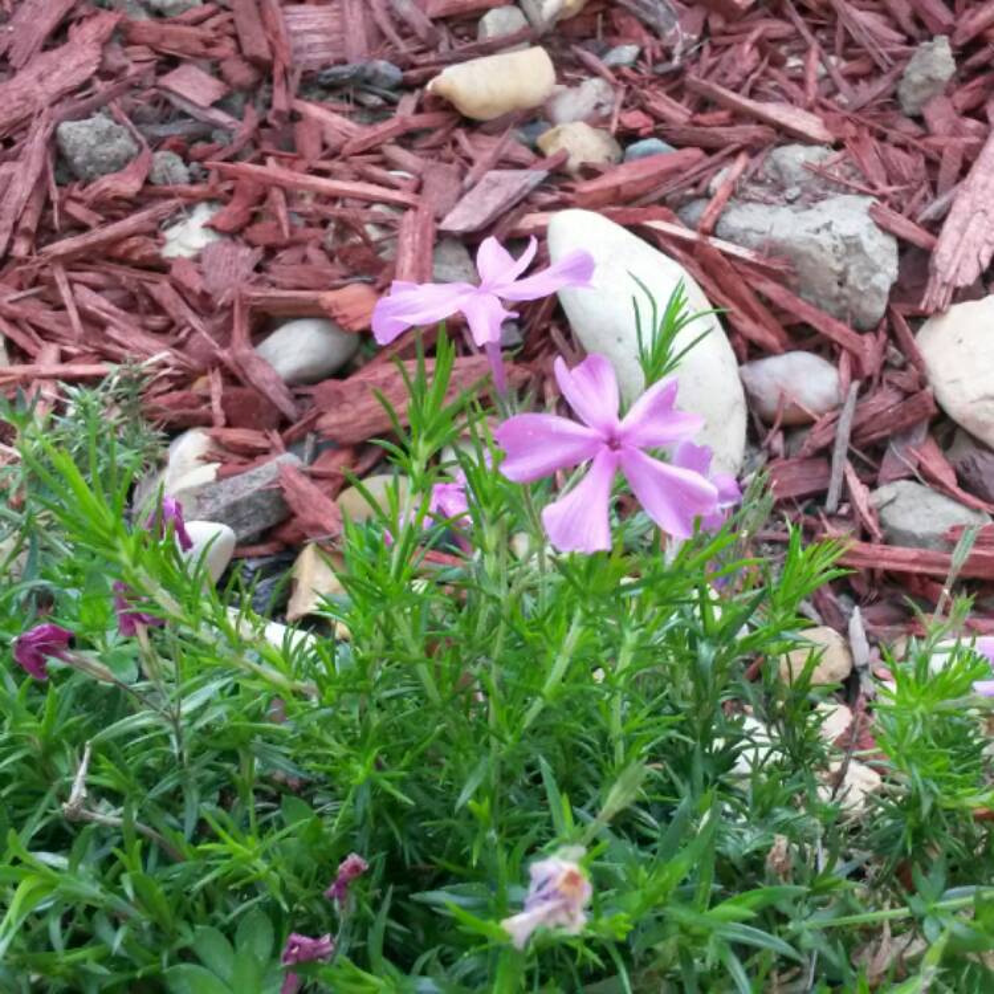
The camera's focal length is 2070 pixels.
What is the depth value of the pink flower near x=608, y=456? Give it in cm. A rough figure will do. about 20 centimetres
What is the depth value of the gray rock near x=825, y=252? Give it in cm. A rough figure will do. about 36 centimetres
What is the depth value of the white rock near x=620, y=330? Give it in cm. A rough figure will do. about 34 centimetres
What is the depth value of the point at x=280, y=353? Give it in cm. A rough figure will do. about 36 centimetres
What is the depth value of the flower petal near x=544, y=445? Give it in cm. A rough figure will do. about 20 centimetres
What is the depth value of the point at x=919, y=339? Give it in cm. A rough figure will do. about 36 centimetres
Check: the point at x=783, y=49 nearer than 19 centimetres to camera? no
